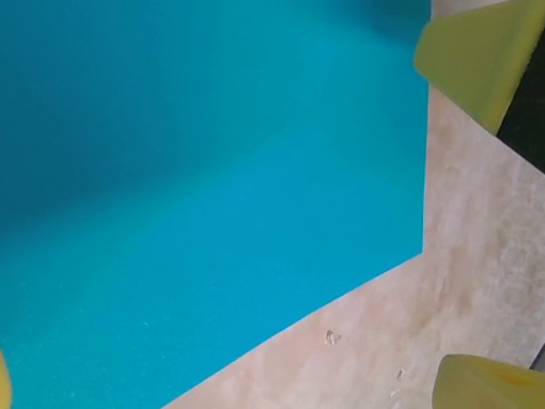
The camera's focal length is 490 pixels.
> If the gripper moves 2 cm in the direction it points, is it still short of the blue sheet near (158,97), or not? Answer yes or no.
yes
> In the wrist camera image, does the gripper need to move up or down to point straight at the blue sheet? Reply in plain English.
Per the wrist feed, pointing the jaws at the blue sheet needs a move up.
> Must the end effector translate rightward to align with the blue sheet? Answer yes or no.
no
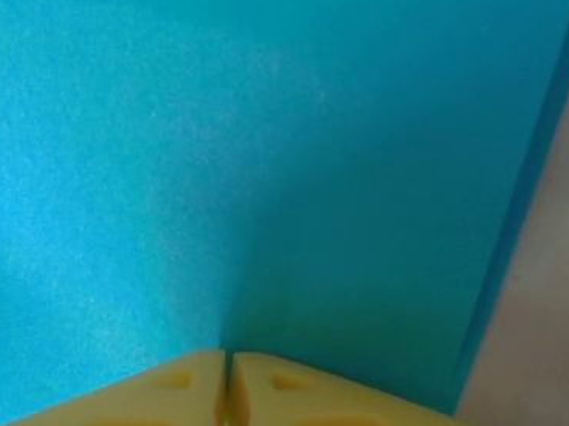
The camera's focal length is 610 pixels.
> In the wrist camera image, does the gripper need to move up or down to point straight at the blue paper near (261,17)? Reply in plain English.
Per the wrist feed, pointing the jaws at the blue paper needs a move up.
